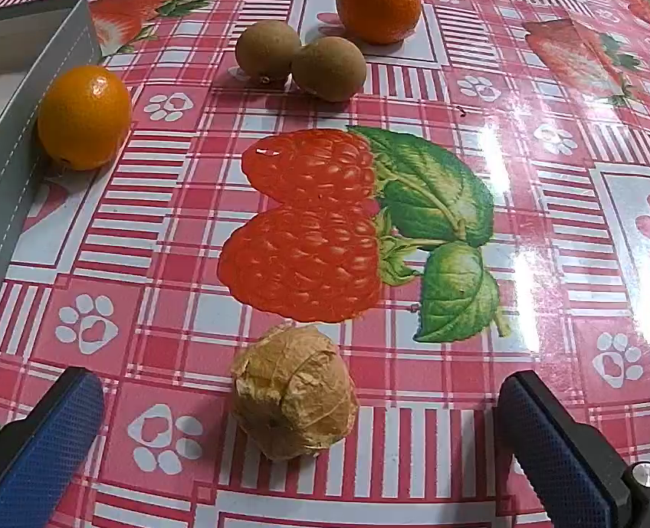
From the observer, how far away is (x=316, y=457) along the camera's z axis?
0.106 m

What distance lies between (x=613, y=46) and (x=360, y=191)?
8.34 inches

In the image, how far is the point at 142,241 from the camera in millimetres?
136

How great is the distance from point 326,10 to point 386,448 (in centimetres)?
20.7

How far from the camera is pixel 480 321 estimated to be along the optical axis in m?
0.128

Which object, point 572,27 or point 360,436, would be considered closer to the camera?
point 360,436

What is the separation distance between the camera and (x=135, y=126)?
165 millimetres

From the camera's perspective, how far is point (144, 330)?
121mm

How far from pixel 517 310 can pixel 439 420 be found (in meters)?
0.041

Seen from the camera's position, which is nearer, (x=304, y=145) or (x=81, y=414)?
(x=81, y=414)

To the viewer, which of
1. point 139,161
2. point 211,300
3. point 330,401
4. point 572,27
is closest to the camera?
point 330,401

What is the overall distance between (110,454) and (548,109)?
0.207 metres

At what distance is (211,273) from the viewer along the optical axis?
0.132 metres

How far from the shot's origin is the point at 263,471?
0.104m

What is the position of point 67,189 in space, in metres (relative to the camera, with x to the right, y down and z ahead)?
(-0.090, -0.025, 0.146)

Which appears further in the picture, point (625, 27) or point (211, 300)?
point (625, 27)

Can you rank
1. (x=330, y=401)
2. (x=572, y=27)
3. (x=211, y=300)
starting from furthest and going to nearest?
(x=572, y=27) > (x=211, y=300) > (x=330, y=401)

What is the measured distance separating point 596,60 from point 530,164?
0.116 meters

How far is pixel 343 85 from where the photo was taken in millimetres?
164

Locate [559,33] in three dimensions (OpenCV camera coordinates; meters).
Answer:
(0.138, -0.130, 0.226)

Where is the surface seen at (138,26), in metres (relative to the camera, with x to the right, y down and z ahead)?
(-0.095, -0.122, 0.208)

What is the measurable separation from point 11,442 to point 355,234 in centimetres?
10.7

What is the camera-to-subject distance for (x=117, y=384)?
0.112 m
